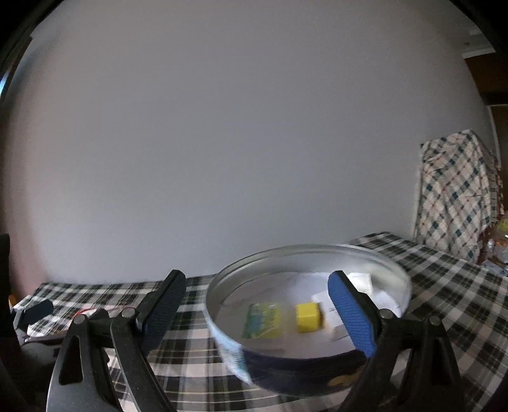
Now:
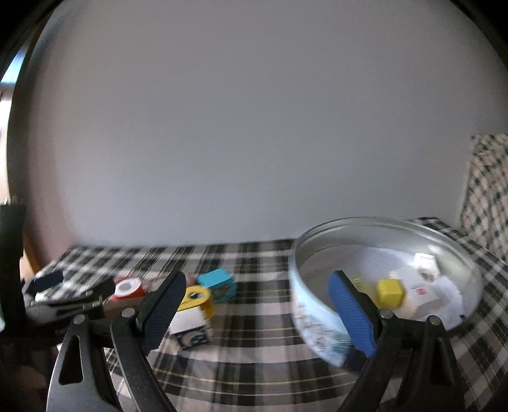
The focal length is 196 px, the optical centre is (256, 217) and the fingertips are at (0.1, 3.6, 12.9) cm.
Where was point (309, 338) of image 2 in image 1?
[226, 359]
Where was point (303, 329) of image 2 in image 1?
[221, 352]
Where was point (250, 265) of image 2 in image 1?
[189, 297]
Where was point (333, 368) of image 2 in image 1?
[245, 384]
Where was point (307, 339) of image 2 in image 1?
[224, 359]
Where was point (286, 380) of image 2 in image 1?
[203, 391]
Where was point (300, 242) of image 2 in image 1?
[216, 280]
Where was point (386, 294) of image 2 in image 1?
[303, 317]
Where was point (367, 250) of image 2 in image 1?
[299, 276]
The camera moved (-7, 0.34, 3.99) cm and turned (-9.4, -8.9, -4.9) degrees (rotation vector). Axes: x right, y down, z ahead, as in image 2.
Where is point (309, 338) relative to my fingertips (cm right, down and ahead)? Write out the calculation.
Same point in image 1: (226, 359)
Lens distortion: too large to triangulate
Estimated depth ≈ 15.8 cm
Right of the camera ≈ 5.1 cm
Down from the camera ≈ 11.7 cm
Offset = (right, down, depth) - fingertips = (5.1, 11.7, 15.8) - (0.1, 3.6, 12.9) = (5.0, 8.1, 2.9) cm
Is that point where the fingertips would close? no
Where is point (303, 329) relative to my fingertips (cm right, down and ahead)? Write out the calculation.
Same point in image 1: (221, 352)
Lens distortion: too large to triangulate
Estimated depth ≈ 16.9 cm
Right of the camera ≈ 4.7 cm
Down from the camera ≈ 11.3 cm
Offset = (right, down, depth) - fingertips = (4.7, 11.3, 16.9) - (0.1, 3.6, 12.9) = (4.6, 7.7, 4.0) cm
Is that point where the fingertips would close? no
